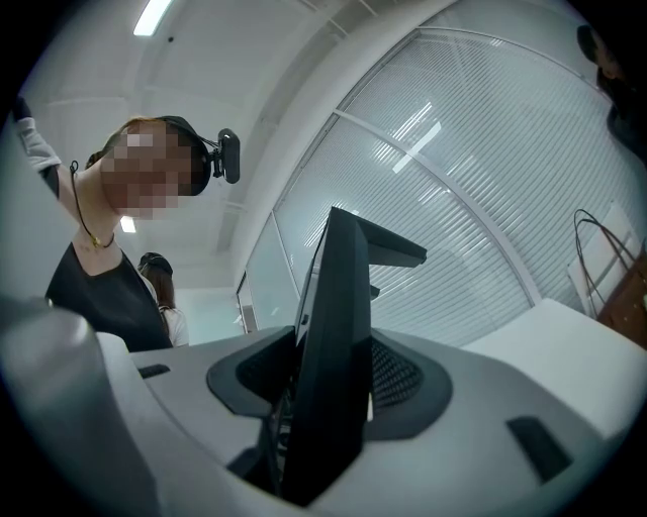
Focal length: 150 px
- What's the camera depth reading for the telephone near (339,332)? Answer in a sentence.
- In camera coordinates, the telephone near (339,332) has a depth of 87 millimeters.
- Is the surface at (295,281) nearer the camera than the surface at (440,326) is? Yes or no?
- No
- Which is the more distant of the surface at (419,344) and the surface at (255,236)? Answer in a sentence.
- Comparing the surface at (419,344) with the surface at (255,236), the object at greater depth is the surface at (255,236).
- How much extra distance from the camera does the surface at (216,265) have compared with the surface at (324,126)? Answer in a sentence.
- From the camera, the surface at (216,265) is more distant than the surface at (324,126) by 1853 millimeters.
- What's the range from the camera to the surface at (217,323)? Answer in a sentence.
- In camera coordinates, the surface at (217,323) has a depth of 2233 millimeters.
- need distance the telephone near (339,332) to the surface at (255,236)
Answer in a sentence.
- The 3D distance between the telephone near (339,332) and the surface at (255,236) comes to 1971 millimeters.
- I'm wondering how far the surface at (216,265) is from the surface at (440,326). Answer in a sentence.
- The distance of the surface at (440,326) from the surface at (216,265) is about 3640 millimeters.
